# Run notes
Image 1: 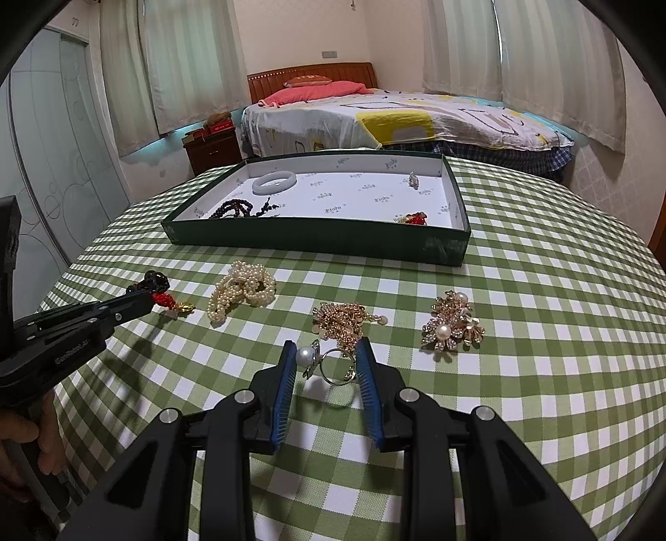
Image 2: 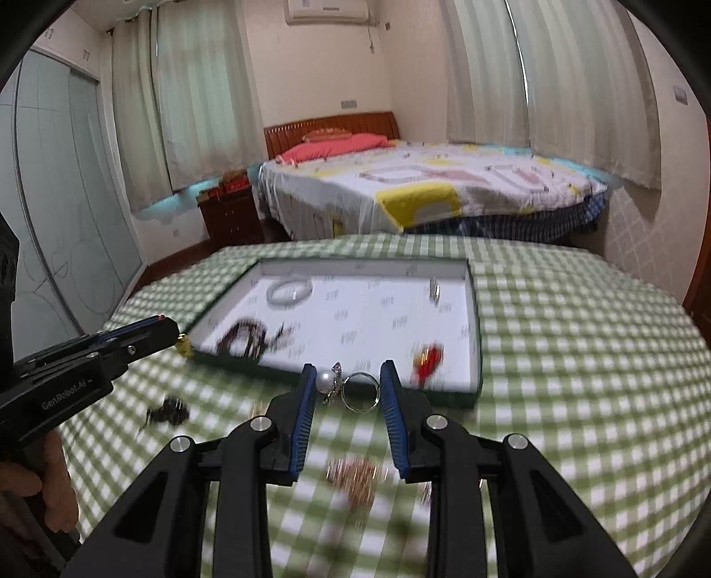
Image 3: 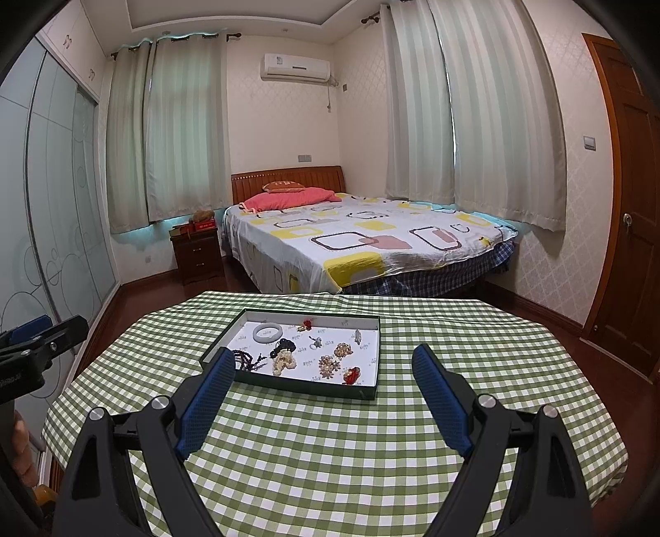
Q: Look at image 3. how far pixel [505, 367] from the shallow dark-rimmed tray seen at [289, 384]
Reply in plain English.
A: Close to 41.5 cm.
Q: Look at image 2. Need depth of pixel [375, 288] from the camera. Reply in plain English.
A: Estimated at 36.6 cm.
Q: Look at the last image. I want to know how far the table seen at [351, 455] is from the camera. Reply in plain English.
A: That's 28.3 cm.
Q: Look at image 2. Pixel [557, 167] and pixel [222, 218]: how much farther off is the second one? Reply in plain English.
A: 99.6 cm.
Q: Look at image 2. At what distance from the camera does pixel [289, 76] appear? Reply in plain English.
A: Looks like 183.4 cm.
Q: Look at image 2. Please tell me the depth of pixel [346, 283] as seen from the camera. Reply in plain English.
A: Roughly 38.7 cm.
